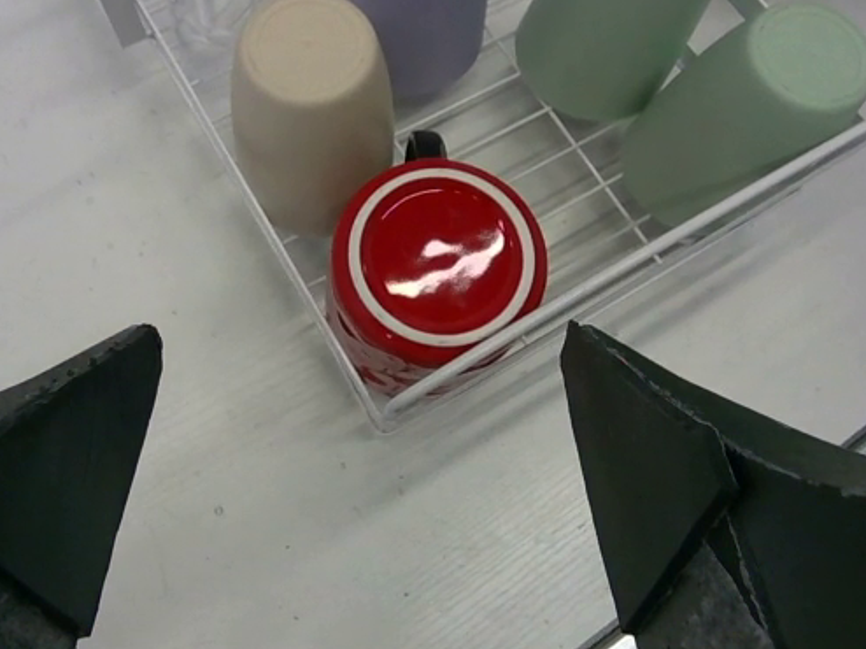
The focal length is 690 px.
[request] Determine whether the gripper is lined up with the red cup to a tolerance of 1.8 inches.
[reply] Nope.
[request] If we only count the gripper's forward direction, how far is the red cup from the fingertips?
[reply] Roughly 3 inches.
